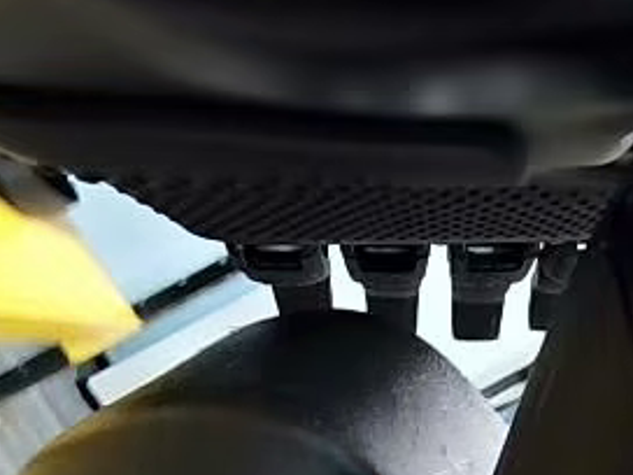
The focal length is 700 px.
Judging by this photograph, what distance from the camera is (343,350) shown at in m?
0.118

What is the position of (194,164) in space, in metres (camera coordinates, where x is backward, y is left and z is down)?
(-0.063, 0.010, -0.006)

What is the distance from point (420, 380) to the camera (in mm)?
114

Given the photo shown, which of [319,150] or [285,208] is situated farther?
[285,208]

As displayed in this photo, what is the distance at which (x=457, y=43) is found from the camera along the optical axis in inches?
1.93

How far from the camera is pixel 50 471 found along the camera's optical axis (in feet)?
0.401

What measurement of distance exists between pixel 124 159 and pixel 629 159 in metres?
0.041

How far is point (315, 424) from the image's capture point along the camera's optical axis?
0.100m

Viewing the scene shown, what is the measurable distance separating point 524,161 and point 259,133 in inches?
0.81

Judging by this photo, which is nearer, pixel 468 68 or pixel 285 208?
pixel 468 68

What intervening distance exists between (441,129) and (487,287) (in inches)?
3.20

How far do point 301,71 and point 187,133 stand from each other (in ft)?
0.038

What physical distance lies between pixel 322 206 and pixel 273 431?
0.034 meters

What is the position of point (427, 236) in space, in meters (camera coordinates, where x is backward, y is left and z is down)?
(-0.092, -0.014, 0.000)

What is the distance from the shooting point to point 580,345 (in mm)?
58

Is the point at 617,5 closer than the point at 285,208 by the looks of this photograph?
Yes

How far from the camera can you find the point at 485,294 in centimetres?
13.4

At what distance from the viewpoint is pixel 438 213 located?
0.277 ft

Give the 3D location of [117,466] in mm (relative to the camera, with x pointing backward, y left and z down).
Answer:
(-111, 31, 35)

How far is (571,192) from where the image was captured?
7.6cm

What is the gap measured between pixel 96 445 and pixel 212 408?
2.3cm
